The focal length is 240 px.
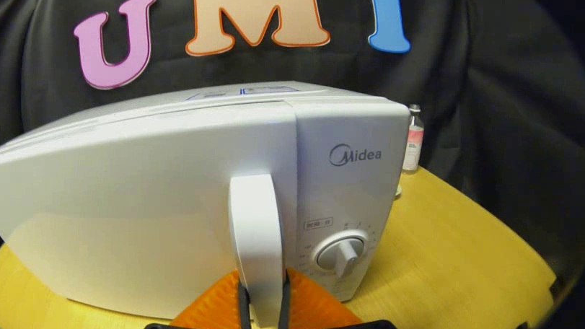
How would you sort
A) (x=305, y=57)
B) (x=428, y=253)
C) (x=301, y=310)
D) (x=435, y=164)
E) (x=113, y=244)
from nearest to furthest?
(x=301, y=310)
(x=113, y=244)
(x=428, y=253)
(x=305, y=57)
(x=435, y=164)

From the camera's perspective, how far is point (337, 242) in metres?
0.141

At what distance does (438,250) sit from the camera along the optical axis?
28.5 cm

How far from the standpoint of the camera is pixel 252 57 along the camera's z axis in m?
0.485

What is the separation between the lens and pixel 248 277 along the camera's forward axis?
0.325ft

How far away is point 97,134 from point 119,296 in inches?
7.25

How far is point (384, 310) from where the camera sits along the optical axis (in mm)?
204

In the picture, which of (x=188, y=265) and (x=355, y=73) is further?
(x=355, y=73)

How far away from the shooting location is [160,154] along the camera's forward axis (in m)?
0.093

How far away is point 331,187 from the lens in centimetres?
12.4

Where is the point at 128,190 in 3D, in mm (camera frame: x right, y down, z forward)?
(-84, 15, 97)

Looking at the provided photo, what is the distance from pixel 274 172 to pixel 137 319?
0.265 metres

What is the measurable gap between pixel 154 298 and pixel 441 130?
880mm

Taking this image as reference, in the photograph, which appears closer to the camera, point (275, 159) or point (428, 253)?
point (275, 159)

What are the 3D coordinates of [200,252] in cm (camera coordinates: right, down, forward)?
(-5.5, 6.1, 12.4)

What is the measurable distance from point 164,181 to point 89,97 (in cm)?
65.4

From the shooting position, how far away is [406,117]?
0.380 ft

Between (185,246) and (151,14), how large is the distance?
0.615m

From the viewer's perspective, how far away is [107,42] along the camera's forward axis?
385mm

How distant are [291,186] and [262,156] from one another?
2.4 cm

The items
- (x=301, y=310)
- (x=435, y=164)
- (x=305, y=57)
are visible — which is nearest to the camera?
(x=301, y=310)

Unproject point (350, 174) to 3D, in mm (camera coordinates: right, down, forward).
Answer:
(32, 6, 123)
